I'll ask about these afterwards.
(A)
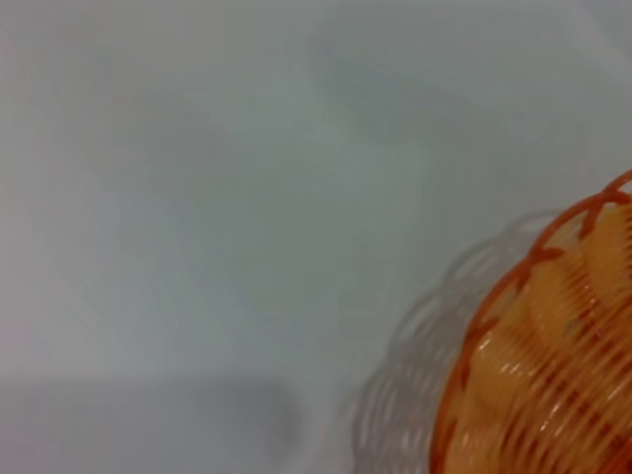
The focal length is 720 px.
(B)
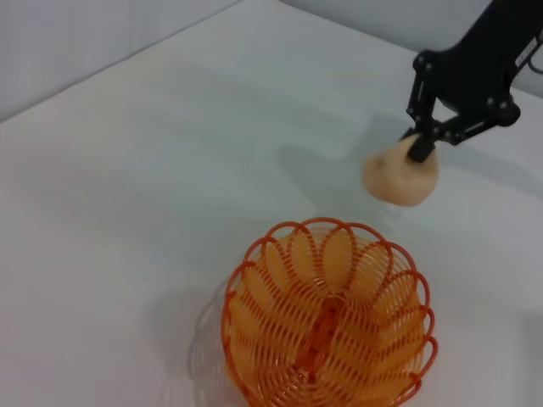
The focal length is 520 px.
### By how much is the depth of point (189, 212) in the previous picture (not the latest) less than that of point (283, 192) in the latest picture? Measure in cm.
24.4

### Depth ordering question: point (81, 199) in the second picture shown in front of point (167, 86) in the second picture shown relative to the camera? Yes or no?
yes

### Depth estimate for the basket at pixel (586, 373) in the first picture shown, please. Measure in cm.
23.0

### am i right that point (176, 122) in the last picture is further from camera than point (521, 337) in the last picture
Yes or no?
yes

